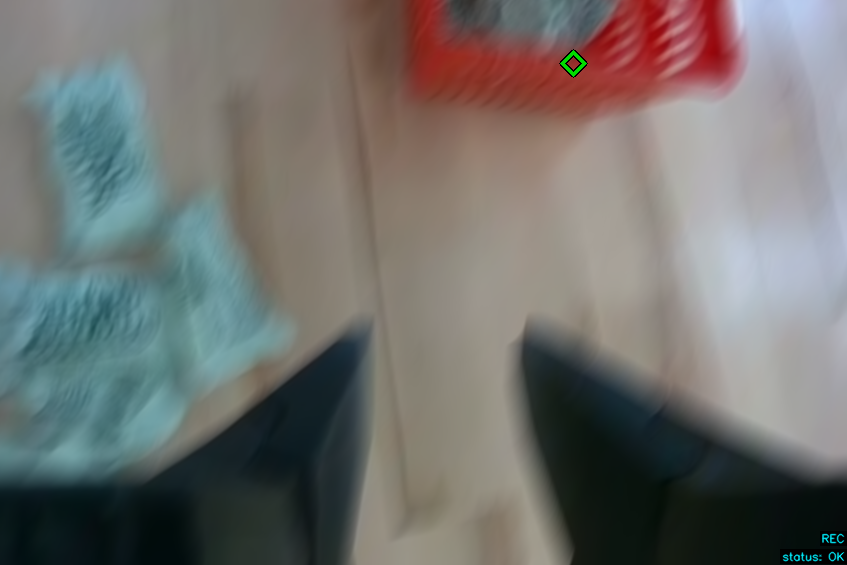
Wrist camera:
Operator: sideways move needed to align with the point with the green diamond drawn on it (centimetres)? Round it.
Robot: right: 4 cm
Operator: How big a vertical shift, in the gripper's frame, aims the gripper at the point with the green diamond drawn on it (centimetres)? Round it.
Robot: up: 5 cm
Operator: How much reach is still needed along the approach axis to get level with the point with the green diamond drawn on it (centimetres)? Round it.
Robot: about 9 cm
